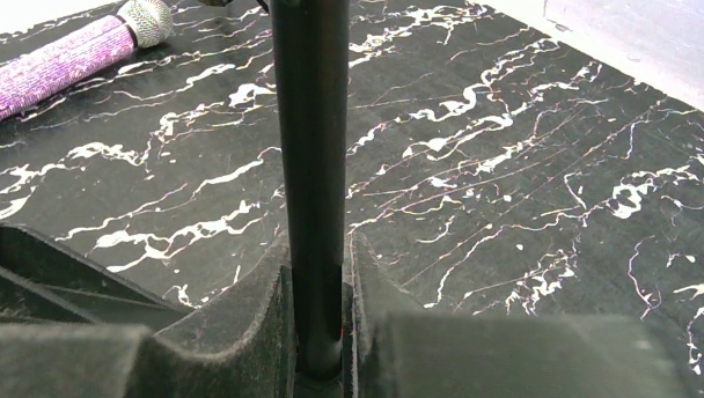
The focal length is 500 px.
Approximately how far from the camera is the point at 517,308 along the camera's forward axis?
0.33 m

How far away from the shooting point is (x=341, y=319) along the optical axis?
4.65 inches

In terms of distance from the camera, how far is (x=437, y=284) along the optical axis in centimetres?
34.2

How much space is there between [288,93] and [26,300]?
0.10 metres

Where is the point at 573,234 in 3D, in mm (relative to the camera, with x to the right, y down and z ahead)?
(166, 26, 378)

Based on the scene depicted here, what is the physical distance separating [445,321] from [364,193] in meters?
0.36

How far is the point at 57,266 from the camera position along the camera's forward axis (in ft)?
0.49

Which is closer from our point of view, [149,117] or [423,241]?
[423,241]

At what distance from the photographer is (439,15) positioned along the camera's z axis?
1.988ft

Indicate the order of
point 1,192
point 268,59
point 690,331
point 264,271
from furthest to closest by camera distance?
point 268,59 → point 1,192 → point 690,331 → point 264,271

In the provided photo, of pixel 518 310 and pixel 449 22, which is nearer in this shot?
pixel 518 310

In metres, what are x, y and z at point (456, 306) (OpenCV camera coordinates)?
(0.068, 0.070, 0.331)

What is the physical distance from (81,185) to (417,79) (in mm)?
323

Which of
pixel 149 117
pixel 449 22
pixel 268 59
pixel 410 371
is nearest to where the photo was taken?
pixel 410 371

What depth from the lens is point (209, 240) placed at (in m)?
0.36

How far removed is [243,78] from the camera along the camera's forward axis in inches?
19.60

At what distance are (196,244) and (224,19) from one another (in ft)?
1.08

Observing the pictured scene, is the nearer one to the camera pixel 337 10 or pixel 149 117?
pixel 337 10

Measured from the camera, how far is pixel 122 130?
1.432 ft

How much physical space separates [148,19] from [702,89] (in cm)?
56.5

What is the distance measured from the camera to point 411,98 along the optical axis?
486mm

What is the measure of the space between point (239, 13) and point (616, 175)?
0.44 meters

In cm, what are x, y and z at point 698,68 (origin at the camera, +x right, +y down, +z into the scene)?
(34.9, -13.1, 50.0)
